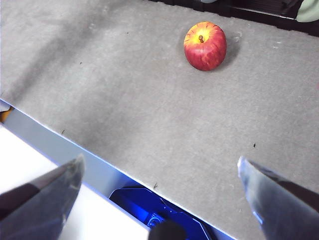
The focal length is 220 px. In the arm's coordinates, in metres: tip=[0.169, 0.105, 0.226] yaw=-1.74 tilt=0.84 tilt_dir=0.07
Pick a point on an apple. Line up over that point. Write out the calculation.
Apple: at (205, 45)
Where the gripper would land: (199, 200)
Gap right in the image ≈ 0.029 m
Gap up in the image ≈ 0.218 m
Image right, in the arm's axes = (cos(yaw), sin(yaw)) = (cos(-1.74), sin(-1.74)) = (-0.168, -0.986)
Image up, in the arm's axes = (-sin(yaw), cos(yaw)) = (0.986, -0.168)
Move = gap right · image right + gap up · image up = 0.029 · (-0.168, -0.986) + 0.218 · (0.986, -0.168) = (0.210, -0.065) m
New position = tip + move = (0.169, 0.105) + (0.210, -0.065) = (0.379, 0.040) m
Distance to move = √(0.210² + (-0.065)²) = 0.220 m
Already lined up (within 0.02 m)? 0.220 ≥ 0.02, so no
